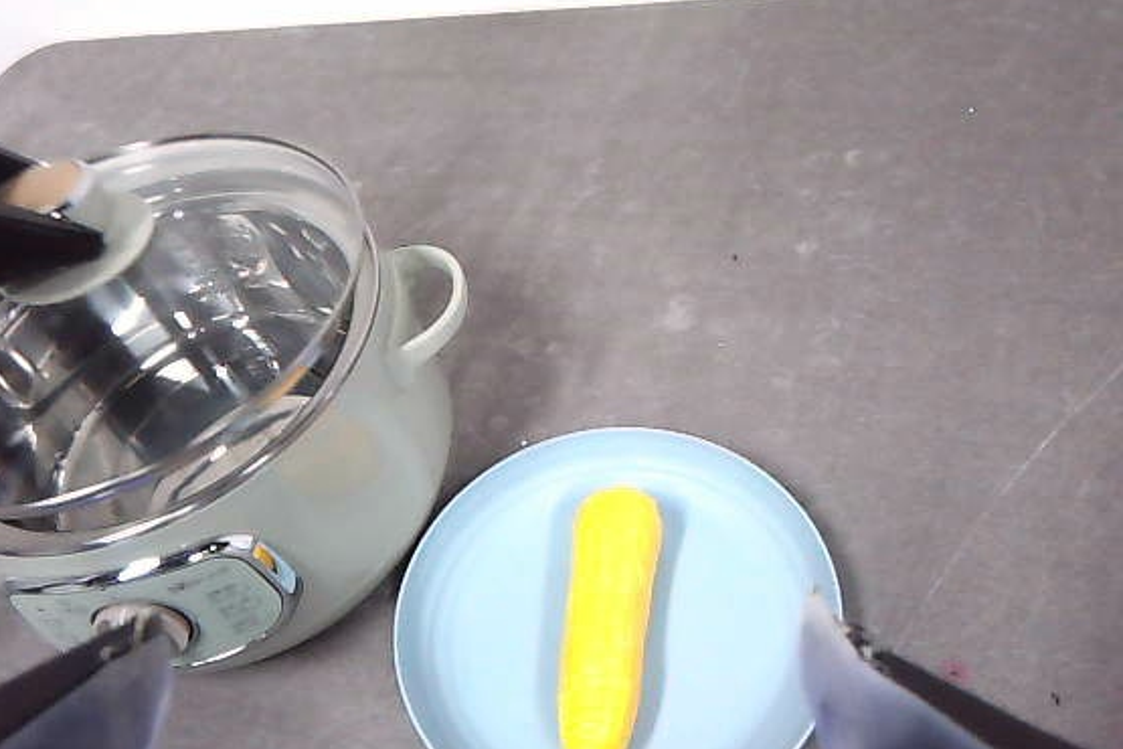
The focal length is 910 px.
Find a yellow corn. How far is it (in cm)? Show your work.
Pixel: (618, 523)
Endpoints: (565, 627), (644, 636)
Size in the image = sqrt((644 - 565)^2 + (636 - 627)^2) = 80 px
Physical size: about 3.4 cm
Distance from the camera = focal length * physical size / size in the image = 910 * 3.4 / 80 = 38.7 cm
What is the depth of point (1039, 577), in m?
0.40
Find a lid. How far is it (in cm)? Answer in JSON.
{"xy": [92, 393], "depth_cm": 49.4}
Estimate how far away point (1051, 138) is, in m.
0.55
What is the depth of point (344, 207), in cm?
43.3
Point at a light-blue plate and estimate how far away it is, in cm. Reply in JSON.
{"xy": [725, 717], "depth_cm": 39.2}
